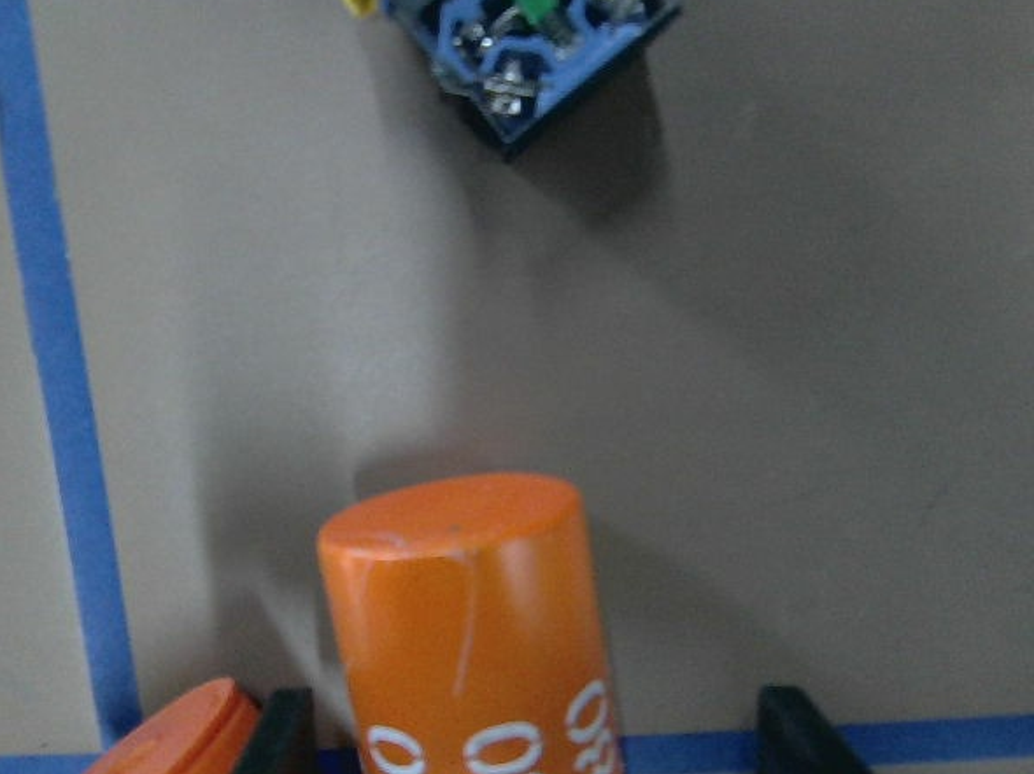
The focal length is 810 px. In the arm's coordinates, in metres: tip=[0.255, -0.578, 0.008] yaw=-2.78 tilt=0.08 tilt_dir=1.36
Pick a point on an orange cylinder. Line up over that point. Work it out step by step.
Orange cylinder: pixel (460, 578)
Going straight down, the gripper lands at: (540, 705)
Offset right in the image: about -0.013 m
Offset up in the image: about 0.042 m
Image right, in the arm's axes = (cos(yaw), sin(yaw)) = (cos(-2.78), sin(-2.78)) = (-0.935, -0.354)
Image up, in the arm's axes = (-sin(yaw), cos(yaw)) = (0.354, -0.935)
Move = offset right * image right + offset up * image up = -0.013 * (-0.935, -0.354) + 0.042 * (0.354, -0.935) = (0.027, -0.035) m
Goal = tip + move = (0.255, -0.578) + (0.027, -0.035) = (0.282, -0.613) m
Distance to move = sqrt(0.027^2 + (-0.035)^2) = 0.044 m
Lined up before moving (within 0.02 m)? 0.044 >= 0.02, so no
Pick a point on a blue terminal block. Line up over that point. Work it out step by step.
Blue terminal block: pixel (517, 53)
Going straight down, the gripper lands at: (540, 705)
Offset right in the image: about -0.005 m
Offset up in the image: about 0.117 m
Image right, in the arm's axes = (cos(yaw), sin(yaw)) = (cos(-2.78), sin(-2.78)) = (-0.935, -0.354)
Image up, in the arm's axes = (-sin(yaw), cos(yaw)) = (0.354, -0.935)
Move = offset right * image right + offset up * image up = -0.005 * (-0.935, -0.354) + 0.117 * (0.354, -0.935) = (0.046, -0.108) m
Goal = tip + move = (0.255, -0.578) + (0.046, -0.108) = (0.301, -0.686) m
Distance to move = sqrt(0.046^2 + (-0.108)^2) = 0.117 m
Lined up before moving (within 0.02 m)? 0.117 >= 0.02, so no
